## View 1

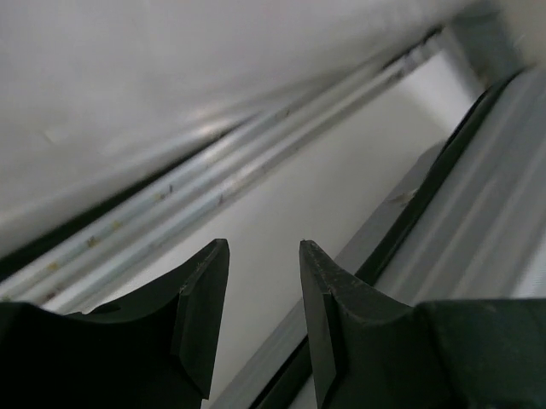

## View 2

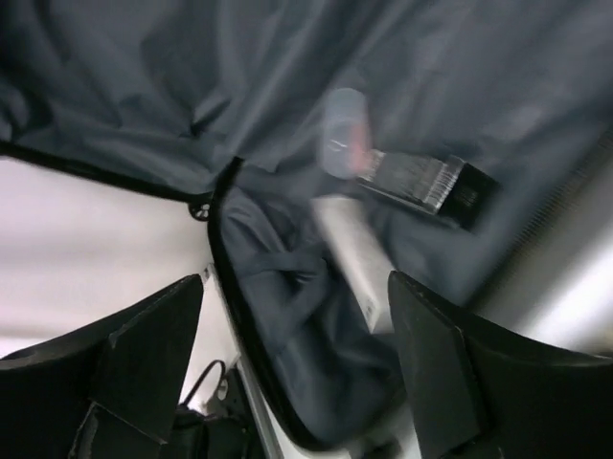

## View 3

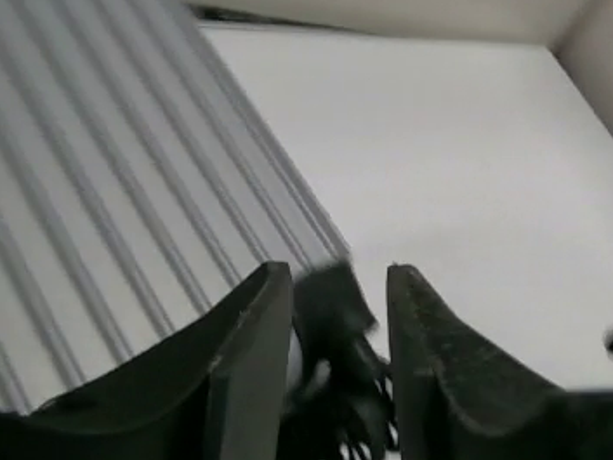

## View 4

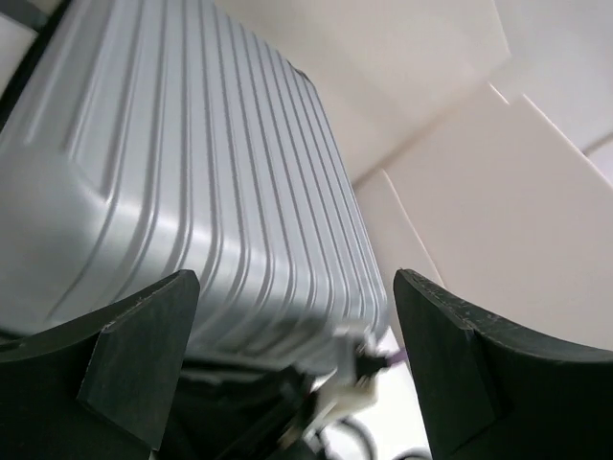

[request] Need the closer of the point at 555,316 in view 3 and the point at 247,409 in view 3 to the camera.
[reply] point at 247,409 in view 3
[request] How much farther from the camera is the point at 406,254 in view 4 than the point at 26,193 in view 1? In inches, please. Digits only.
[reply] 26.5
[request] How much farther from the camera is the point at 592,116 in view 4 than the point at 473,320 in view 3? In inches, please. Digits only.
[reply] 19.5
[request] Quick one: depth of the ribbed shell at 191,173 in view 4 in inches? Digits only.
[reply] 10.1
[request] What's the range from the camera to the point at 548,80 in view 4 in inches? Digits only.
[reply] 37.4
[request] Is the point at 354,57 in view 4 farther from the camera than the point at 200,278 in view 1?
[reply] Yes.
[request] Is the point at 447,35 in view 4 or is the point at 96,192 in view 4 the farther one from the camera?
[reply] point at 447,35 in view 4
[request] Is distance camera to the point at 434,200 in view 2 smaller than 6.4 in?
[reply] No.
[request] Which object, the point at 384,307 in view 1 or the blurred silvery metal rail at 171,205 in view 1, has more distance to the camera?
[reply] blurred silvery metal rail at 171,205 in view 1
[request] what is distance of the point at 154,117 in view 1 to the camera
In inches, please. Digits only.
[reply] 11.1
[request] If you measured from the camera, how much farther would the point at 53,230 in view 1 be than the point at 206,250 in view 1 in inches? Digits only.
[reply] 6.1
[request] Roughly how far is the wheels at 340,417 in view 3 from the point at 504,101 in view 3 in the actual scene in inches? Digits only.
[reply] 25.4
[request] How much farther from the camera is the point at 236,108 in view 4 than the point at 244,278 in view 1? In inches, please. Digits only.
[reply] 1.9
